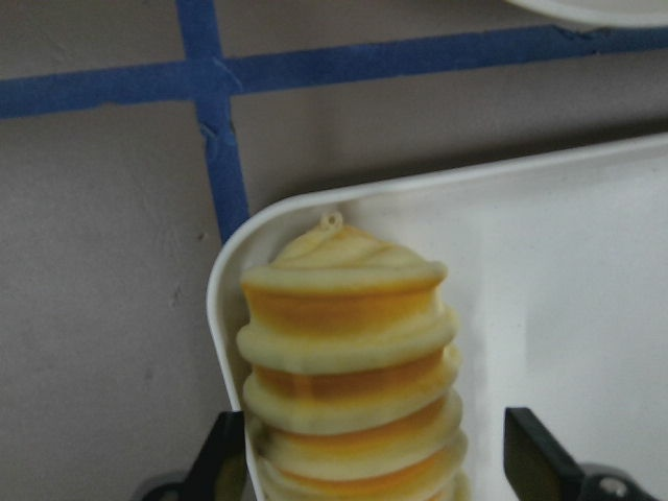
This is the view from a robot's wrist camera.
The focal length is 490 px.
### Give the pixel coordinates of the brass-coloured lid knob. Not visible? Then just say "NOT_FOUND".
NOT_FOUND

### Which is closer to the camera if you compare the surface at (x=648, y=463) and the surface at (x=15, y=74)?
surface at (x=15, y=74)

### Give a pixel on the bread, and its distance along the optical axis in cm. Not visible? Then just say "NOT_FOUND".
(x=346, y=356), 12.2 centimetres

